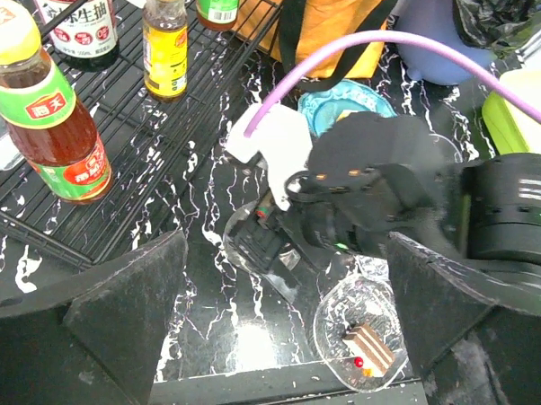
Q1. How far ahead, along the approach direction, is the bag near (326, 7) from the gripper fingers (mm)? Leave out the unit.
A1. 392

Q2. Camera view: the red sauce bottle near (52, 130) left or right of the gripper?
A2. left

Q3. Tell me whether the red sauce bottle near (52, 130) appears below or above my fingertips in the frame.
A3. above

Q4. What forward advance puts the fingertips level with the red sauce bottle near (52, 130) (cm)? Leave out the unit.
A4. 9.0

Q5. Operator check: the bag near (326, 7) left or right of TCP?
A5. right

